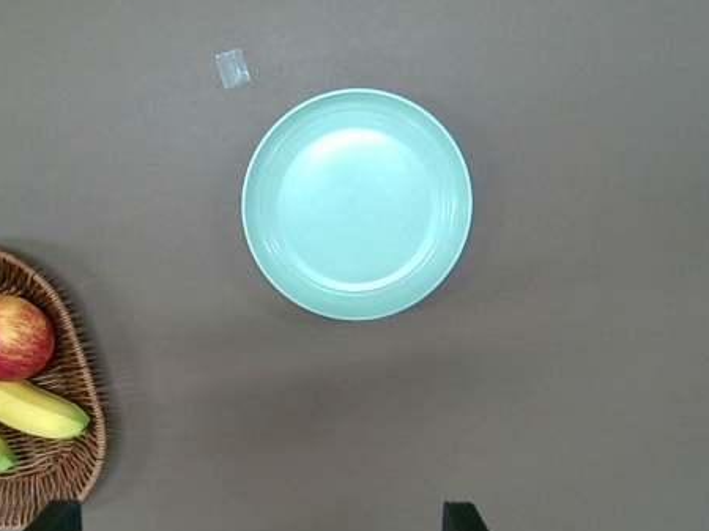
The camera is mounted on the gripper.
- how about point (375, 95), is it farther than 30cm from the camera
Answer yes or no.
= Yes
- how about point (312, 8), is it farther than 30cm from the camera
Answer yes or no.
= Yes
- how about point (262, 238), is it farther than 70cm from the camera
Answer yes or no.
= No
- how about point (487, 188), is it farther than 20cm from the camera
Answer yes or no.
= Yes
- how about point (134, 430), is it farther than 33cm from the camera
Answer yes or no.
= Yes
- how about point (312, 405), is it farther than 30cm from the camera
Answer yes or no.
= Yes
- Let me know the depth of point (153, 158). Measure in cm.
= 53.1
- For the log: distance between point (312, 405) and point (375, 95)? Measure in cm.
= 28.6
